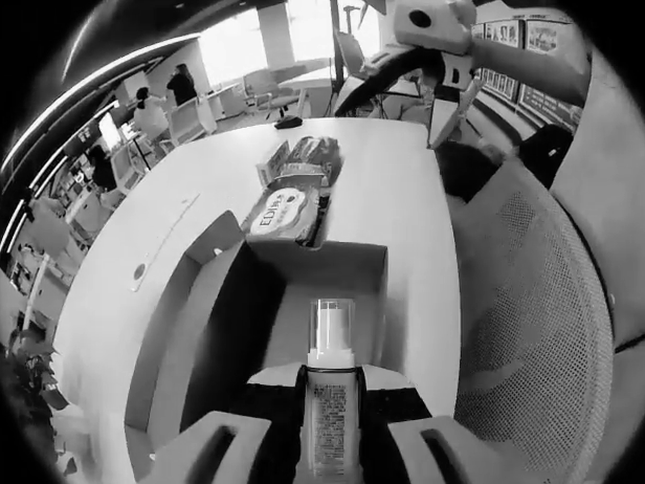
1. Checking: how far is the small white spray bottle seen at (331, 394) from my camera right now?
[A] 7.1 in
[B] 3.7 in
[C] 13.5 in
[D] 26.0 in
B
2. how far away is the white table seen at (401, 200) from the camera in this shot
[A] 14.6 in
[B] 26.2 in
A
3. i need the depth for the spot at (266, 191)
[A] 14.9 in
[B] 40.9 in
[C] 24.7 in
A
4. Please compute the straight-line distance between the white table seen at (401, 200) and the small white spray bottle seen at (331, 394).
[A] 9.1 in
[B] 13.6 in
B
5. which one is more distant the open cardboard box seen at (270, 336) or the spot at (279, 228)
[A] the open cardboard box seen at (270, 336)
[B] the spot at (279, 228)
B
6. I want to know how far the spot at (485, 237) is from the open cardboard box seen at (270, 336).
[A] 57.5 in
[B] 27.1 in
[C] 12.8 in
C
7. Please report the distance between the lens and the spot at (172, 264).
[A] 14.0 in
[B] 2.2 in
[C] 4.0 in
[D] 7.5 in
A
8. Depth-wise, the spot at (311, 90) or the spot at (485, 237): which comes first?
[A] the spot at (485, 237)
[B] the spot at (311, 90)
A
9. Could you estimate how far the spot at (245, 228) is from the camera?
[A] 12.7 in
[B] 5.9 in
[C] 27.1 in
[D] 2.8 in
A
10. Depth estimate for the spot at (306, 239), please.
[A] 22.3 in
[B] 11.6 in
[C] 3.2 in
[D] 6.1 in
B
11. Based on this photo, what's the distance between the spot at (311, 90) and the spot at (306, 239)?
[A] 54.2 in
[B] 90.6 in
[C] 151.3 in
B
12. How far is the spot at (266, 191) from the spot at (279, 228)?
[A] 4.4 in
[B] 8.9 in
A
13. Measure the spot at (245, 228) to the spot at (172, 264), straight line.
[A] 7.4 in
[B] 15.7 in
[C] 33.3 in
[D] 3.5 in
A
